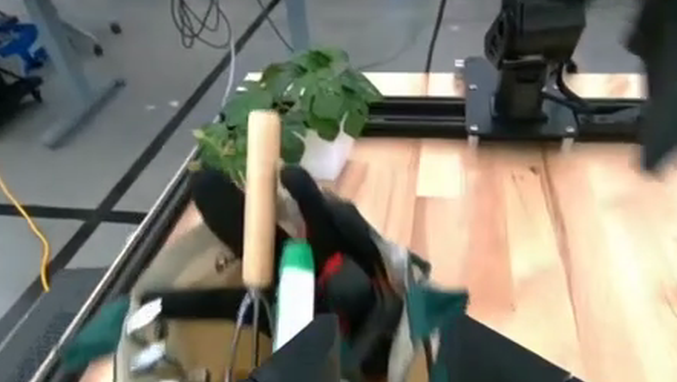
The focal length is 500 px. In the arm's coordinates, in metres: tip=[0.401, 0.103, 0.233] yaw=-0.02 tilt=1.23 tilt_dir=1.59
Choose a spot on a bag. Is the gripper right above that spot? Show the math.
Bag: pixel (178, 347)
Spot straight below the gripper: below the image
Gap right in the image ~ -0.107 m
Gap up in the image ~ 0.089 m
Image right, in the arm's axes = (cos(yaw), sin(yaw)) = (cos(-0.02), sin(-0.02)) = (1.000, -0.020)
Image up, in the arm's axes = (-sin(yaw), cos(yaw)) = (0.020, 1.000)
Move = gap right * image right + gap up * image up = -0.107 * (1.000, -0.020) + 0.089 * (0.020, 1.000) = (-0.105, 0.091) m
Goal = tip + move = (0.401, 0.103) + (-0.105, 0.091) = (0.296, 0.194) m
Distance to move = sqrt((-0.105)**2 + 0.091**2) = 0.139 m
Lined up (within 0.02 m)? 0.139 >= 0.02, so no
